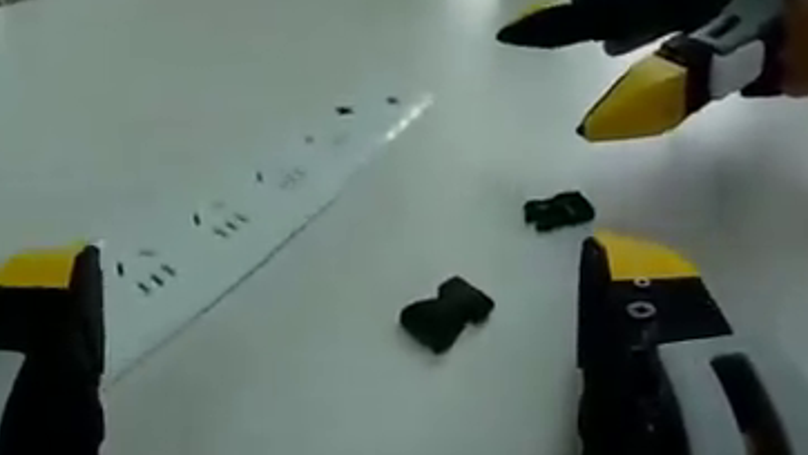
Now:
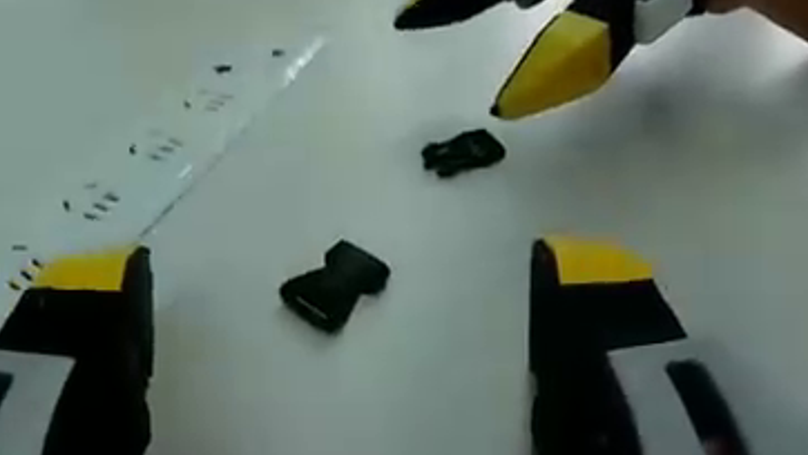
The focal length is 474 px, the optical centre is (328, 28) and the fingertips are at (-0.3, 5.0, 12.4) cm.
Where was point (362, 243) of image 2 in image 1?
[471, 280]
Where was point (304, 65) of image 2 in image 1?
[418, 116]
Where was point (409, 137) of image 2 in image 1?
[512, 192]
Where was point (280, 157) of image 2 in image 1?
[396, 197]
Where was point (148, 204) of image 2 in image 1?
[276, 226]
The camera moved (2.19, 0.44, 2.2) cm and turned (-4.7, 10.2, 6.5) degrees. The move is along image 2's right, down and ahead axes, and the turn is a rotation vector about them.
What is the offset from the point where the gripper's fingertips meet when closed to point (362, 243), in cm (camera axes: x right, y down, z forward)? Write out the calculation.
Match in image 1: (471, 280)
Lens distortion: too large to triangulate
Estimated depth ~ 14.3 cm
Right of the camera ~ 1.1 cm
Down from the camera ~ 7.0 cm
Offset = (right, down, depth) - fingertips = (1.1, 7.0, 14.3) - (-0.3, 5.0, 12.4) = (1.4, 2.0, 1.9) cm
Is that point where the fingertips would close? no
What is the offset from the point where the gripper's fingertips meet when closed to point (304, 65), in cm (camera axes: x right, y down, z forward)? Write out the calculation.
Match in image 1: (418, 116)
Lens distortion: too large to triangulate
Estimated depth ~ 26.8 cm
Right of the camera = (x - centre x) * depth / focal length = (304 - 328) * 26.8 / 474 = -1.4 cm
Down from the camera = (y - centre y) * depth / focal length = (65 - 28) * 26.8 / 474 = 2.1 cm
Offset = (right, down, depth) - fingertips = (-1.4, 2.1, 26.8) - (-0.3, 5.0, 12.4) = (-1.1, -2.9, 14.4) cm
Is that point where the fingertips would close? no
